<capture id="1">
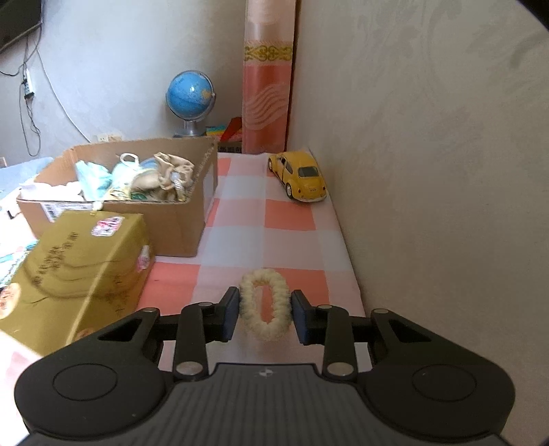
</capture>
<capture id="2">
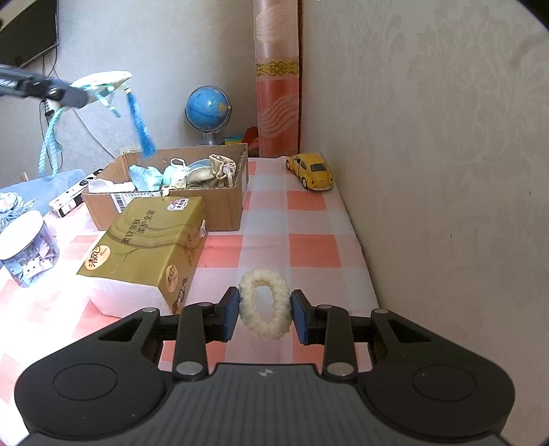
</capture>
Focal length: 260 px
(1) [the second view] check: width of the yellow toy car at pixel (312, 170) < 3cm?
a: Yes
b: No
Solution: b
